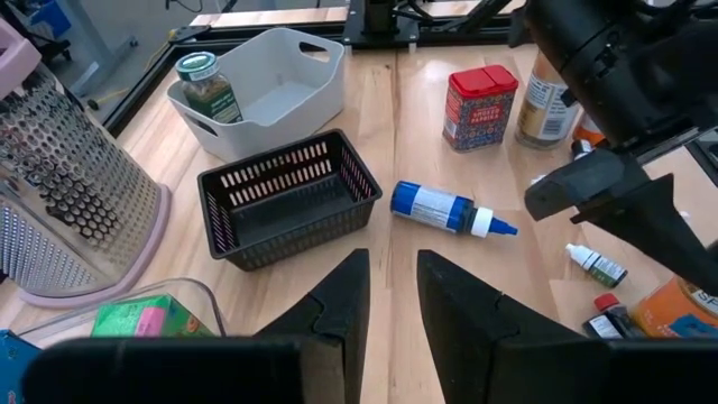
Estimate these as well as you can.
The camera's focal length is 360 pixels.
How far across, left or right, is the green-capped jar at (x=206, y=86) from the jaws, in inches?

left: 7.4

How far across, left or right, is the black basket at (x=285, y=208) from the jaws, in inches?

left: 3.7

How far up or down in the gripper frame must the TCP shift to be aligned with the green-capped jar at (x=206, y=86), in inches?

up: 1.6

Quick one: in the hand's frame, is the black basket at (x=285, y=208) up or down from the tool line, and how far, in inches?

down: 3.3

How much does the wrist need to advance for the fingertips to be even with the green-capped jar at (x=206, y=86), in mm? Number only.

336

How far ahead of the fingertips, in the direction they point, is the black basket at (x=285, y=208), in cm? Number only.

27.4

